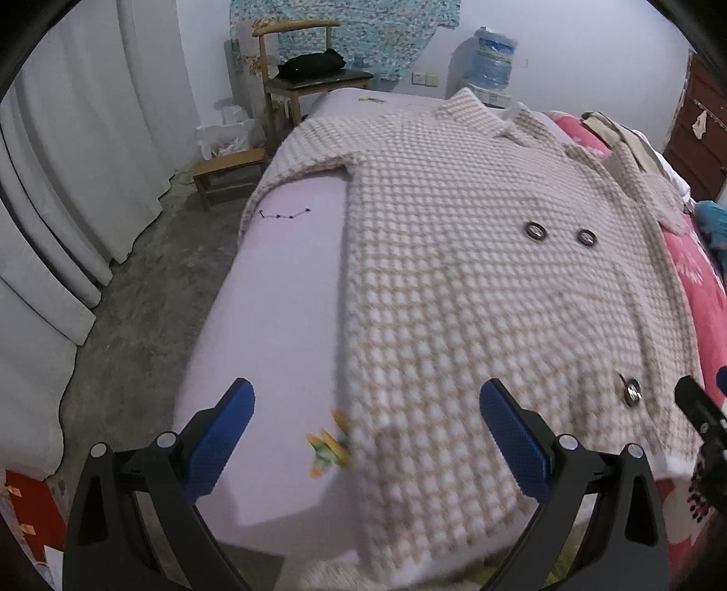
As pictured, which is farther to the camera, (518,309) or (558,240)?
(558,240)

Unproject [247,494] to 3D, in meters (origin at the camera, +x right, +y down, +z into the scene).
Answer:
(-0.077, 0.126, 0.145)

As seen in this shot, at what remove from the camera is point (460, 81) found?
128.2 cm

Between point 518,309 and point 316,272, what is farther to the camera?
point 316,272

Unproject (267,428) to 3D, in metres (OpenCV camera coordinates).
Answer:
(-0.065, 0.082, 0.169)

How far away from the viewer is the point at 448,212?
0.861ft

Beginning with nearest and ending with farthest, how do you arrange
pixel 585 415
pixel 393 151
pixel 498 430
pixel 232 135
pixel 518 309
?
pixel 498 430, pixel 585 415, pixel 518 309, pixel 393 151, pixel 232 135

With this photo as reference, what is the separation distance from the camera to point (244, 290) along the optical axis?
22.1cm

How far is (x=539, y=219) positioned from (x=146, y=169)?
1524 mm

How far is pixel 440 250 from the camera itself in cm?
22.9

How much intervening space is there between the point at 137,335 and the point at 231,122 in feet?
4.14

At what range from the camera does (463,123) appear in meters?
0.39

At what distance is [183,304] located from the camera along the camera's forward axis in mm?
780

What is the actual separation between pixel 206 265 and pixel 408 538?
979 mm

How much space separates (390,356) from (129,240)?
1.31 meters

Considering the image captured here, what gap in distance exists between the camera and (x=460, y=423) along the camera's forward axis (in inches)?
5.98

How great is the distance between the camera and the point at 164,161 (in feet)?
3.64

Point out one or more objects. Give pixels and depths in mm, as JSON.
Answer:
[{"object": "bed sheet", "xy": [282, 328], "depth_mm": 205}, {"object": "lavender bed", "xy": [273, 291], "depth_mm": 220}, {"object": "coat", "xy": [477, 255], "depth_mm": 224}]
